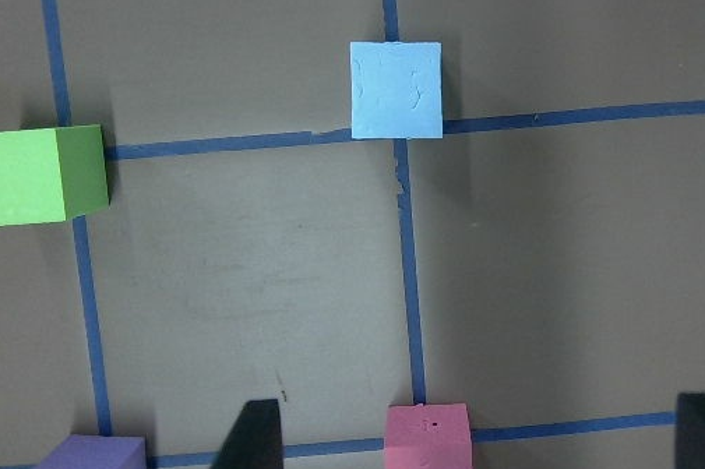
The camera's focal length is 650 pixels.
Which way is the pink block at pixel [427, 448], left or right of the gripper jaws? Left.
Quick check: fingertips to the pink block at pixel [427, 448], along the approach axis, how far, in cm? Approx. 26.1 cm.
